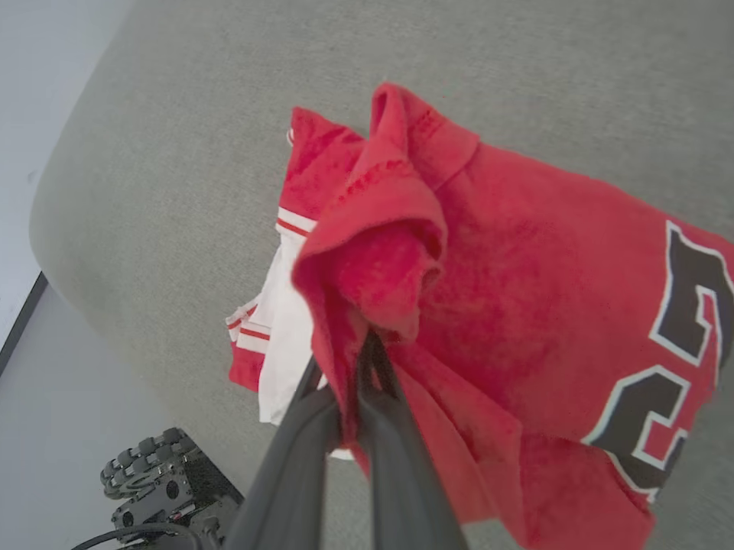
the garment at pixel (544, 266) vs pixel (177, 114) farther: Pixel (177, 114).
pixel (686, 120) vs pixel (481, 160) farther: Pixel (686, 120).
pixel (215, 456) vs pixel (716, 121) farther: Pixel (215, 456).
